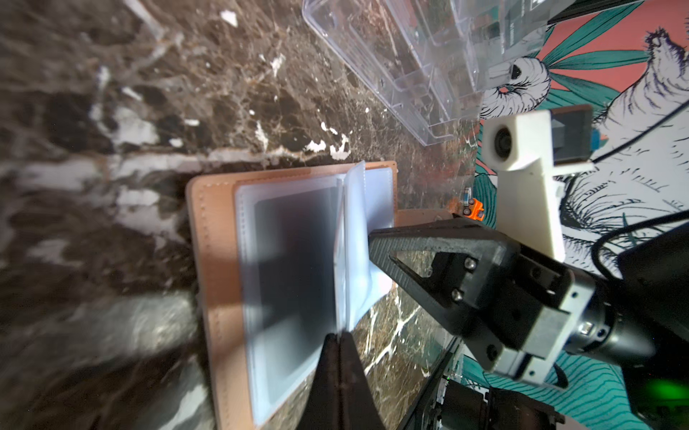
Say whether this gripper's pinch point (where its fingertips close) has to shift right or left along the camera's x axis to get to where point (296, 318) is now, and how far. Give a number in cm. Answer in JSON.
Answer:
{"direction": "left", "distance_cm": 2.1}

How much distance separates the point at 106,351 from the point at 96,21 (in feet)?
0.268

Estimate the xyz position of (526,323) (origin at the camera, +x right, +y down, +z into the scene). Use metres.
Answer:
(0.101, 0.058, 0.130)

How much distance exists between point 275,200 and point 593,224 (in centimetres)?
71.9

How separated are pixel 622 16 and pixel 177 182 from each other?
90.0 cm

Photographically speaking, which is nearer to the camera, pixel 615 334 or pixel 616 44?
pixel 615 334

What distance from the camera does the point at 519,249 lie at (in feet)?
0.487

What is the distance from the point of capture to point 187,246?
82mm

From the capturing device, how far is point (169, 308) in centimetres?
7.9

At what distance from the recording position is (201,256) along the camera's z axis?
7.9 centimetres

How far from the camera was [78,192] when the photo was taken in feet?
0.198

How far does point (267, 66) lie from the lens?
101mm

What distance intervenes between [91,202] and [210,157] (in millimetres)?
34

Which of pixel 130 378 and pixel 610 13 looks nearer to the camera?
pixel 130 378

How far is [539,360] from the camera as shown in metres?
0.128

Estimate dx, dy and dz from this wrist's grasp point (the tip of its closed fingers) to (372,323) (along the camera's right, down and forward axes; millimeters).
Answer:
(28, 38, 103)

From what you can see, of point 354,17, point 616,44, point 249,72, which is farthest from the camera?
point 616,44

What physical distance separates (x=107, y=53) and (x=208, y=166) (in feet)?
0.118

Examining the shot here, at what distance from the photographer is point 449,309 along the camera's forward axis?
0.154 meters

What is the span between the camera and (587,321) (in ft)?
0.485

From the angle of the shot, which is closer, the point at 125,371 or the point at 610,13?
the point at 125,371

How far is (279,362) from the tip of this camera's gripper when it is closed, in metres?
0.035

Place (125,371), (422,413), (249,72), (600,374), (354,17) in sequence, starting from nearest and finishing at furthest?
(125,371)
(249,72)
(354,17)
(422,413)
(600,374)

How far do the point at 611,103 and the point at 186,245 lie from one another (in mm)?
817

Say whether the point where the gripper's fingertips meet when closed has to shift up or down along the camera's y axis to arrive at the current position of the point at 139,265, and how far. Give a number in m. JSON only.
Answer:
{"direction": "up", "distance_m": 0.035}

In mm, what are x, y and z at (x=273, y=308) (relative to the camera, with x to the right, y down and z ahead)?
(-28, 41, 105)

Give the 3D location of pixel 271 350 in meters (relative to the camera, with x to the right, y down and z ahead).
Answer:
(-0.030, 0.059, 0.107)
